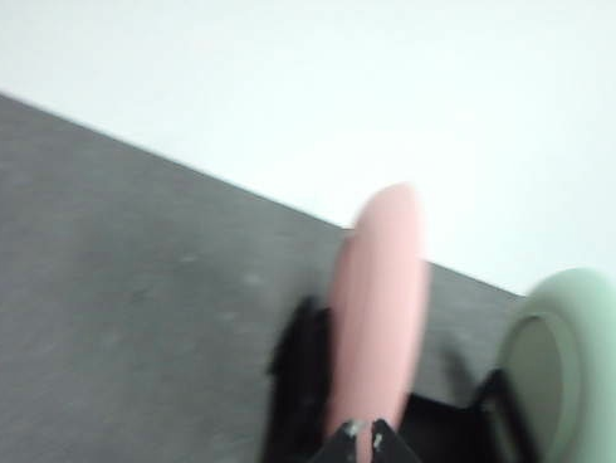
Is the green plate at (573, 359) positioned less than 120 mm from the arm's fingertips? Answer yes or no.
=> No.
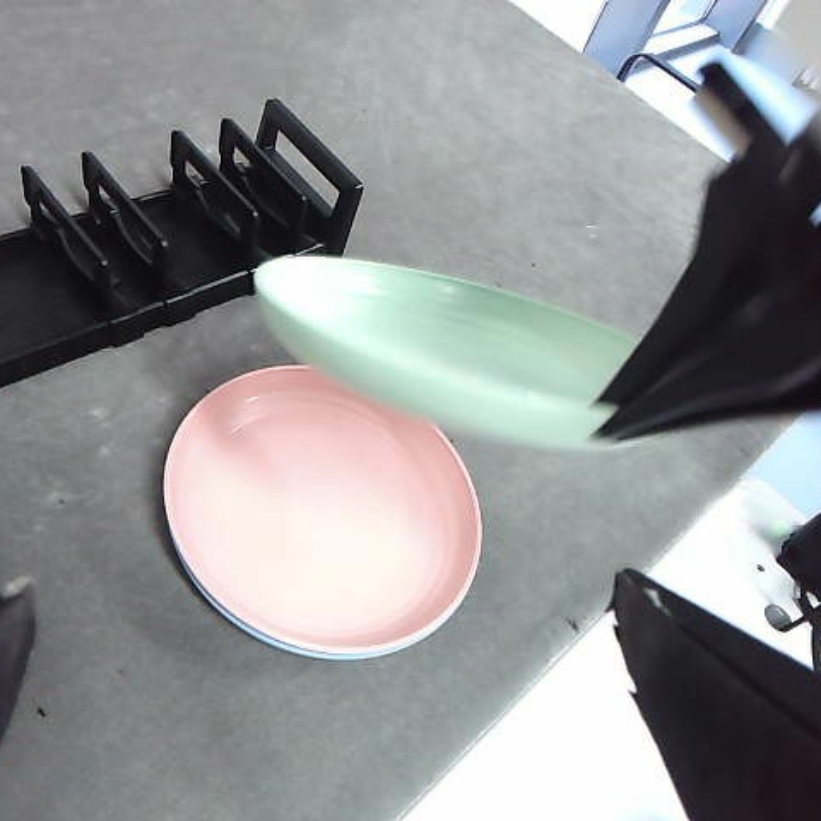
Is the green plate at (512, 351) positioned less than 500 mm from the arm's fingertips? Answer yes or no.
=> Yes.
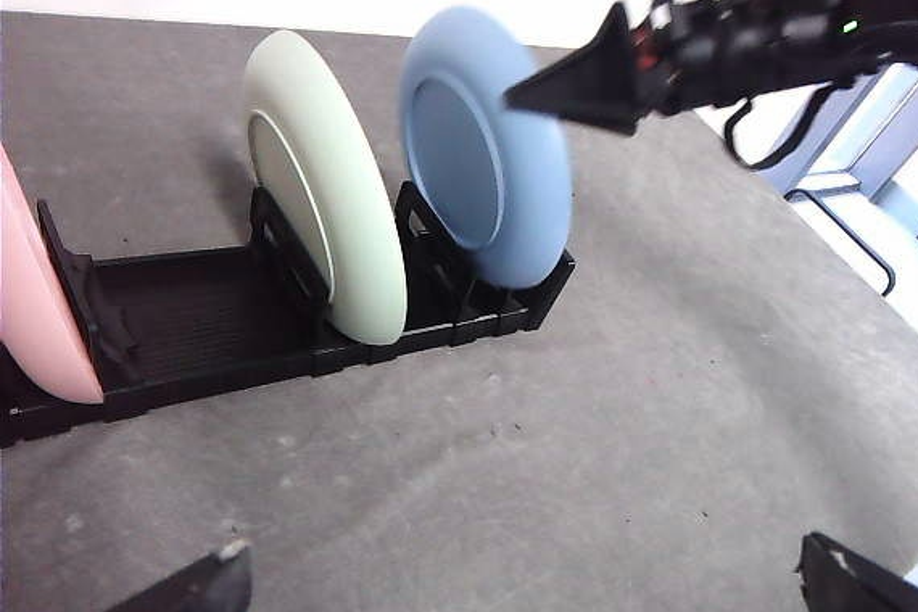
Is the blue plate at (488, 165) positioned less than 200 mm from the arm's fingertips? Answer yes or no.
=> No.
